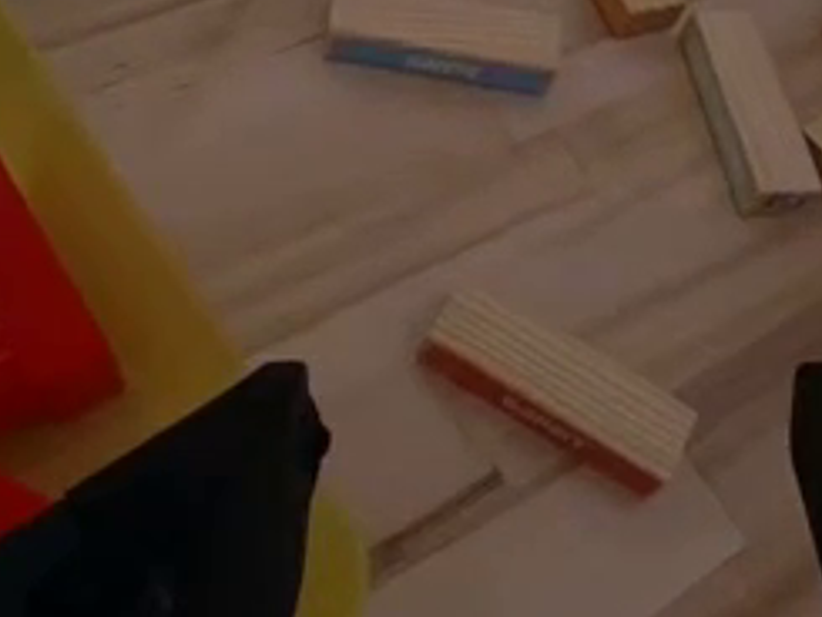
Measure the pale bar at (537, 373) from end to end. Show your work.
Physical span ~ 7.6 cm
Edges: (436, 313), (678, 458)
Span in pixels = sqrt((678 - 436)**2 + (458 - 313)**2) = 282 px
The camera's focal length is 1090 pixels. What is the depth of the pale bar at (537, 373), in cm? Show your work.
Distance = focal length * physical span / span in pixels = 1090 * 7.6 / 282 = 29.4 cm
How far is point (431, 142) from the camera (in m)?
0.34
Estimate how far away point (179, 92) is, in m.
0.33
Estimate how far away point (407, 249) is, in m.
0.32
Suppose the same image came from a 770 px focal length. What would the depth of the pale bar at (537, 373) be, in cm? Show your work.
Distance = focal length * physical span / span in pixels = 770 * 7.6 / 282 = 20.8 cm
